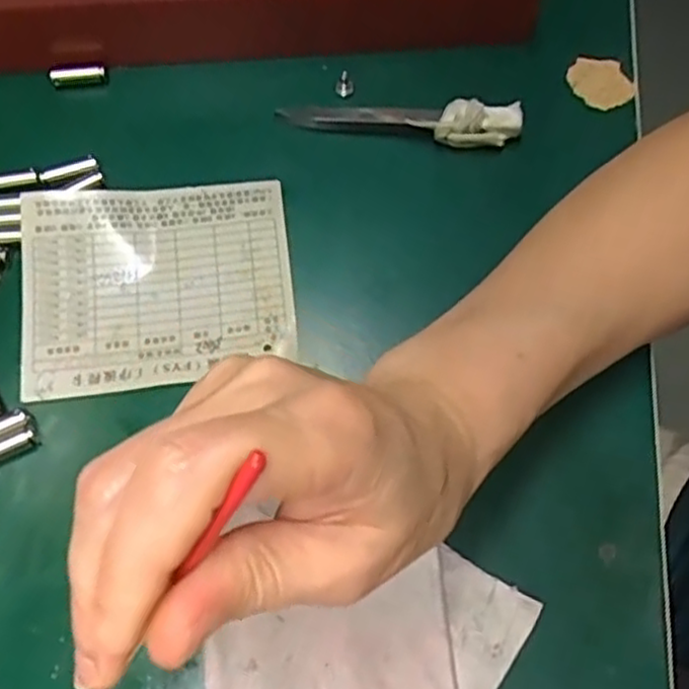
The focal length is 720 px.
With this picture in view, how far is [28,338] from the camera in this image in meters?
0.289

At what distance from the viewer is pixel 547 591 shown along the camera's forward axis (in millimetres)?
254

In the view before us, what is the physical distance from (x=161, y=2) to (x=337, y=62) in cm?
8.2

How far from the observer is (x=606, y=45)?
32.9 centimetres

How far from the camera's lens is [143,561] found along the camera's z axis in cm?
13.3

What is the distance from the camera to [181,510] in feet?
0.434

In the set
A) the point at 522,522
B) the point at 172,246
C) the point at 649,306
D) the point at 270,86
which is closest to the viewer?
the point at 649,306

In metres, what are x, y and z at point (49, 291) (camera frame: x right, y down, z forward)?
(-0.121, -0.022, 0.295)

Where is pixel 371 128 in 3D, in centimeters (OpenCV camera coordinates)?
(1.2, -9.8, 32.6)

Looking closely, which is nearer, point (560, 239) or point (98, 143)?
point (560, 239)

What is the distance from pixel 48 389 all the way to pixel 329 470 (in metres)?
0.174

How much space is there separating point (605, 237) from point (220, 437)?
0.543 ft

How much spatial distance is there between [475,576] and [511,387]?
0.082 meters

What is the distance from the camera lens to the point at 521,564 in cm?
26.2

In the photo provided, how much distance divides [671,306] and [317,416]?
153 mm

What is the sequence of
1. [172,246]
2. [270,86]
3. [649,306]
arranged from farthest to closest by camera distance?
[270,86] → [172,246] → [649,306]

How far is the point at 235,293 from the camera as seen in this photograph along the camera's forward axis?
11.71 inches

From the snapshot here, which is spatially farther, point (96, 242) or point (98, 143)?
point (98, 143)

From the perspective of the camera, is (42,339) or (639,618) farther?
(42,339)

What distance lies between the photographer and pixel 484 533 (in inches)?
10.75

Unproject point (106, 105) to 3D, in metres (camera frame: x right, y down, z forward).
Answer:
(-0.115, -0.115, 0.349)

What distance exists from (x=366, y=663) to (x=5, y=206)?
9.07 inches

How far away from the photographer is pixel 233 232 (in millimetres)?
308
